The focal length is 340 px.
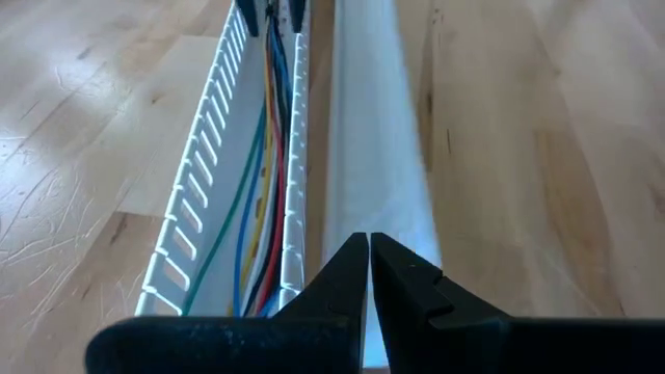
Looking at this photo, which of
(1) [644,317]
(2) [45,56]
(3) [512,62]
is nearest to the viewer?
(1) [644,317]

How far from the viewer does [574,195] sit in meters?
0.186

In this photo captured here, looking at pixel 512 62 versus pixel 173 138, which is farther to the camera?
pixel 512 62

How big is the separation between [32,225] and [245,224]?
118mm

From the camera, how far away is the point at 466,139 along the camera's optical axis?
0.700 ft

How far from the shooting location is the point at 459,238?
172mm

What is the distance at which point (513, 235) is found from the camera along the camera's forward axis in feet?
0.566

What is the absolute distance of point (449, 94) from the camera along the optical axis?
0.241m

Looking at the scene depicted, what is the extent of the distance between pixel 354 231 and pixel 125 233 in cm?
12.2

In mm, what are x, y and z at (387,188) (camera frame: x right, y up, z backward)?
(30, 1, -192)

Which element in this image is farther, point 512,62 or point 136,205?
point 512,62

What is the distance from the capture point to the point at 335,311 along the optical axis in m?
0.059

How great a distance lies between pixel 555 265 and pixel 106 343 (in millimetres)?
184

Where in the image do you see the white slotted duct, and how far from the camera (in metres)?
[208,178], 0.192 metres

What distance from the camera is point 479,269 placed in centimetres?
16.2

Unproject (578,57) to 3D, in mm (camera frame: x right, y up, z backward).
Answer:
(193, 105, -264)

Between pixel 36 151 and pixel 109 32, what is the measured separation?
5.86 inches

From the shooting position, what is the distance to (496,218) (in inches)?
7.03
